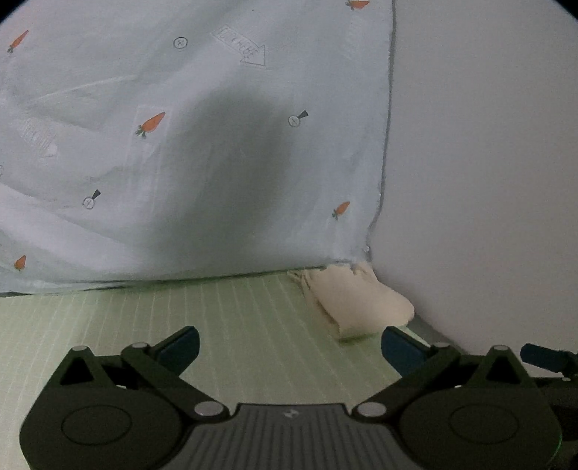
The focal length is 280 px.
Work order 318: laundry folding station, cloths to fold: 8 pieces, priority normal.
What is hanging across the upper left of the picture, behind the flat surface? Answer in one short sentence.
It is a white sheet of fabric printed with small carrots and other motifs.
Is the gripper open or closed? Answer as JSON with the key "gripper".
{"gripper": "open"}
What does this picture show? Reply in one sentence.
A black two-fingered gripper faces a pale green surface with a crumpled pale pinkish-beige cloth on it, in front of a white sheet with a carrot print and a plain greyish wall.
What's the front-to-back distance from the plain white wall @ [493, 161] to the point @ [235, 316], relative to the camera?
15 centimetres
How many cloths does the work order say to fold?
8 pieces
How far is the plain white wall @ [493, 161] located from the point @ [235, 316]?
58 centimetres
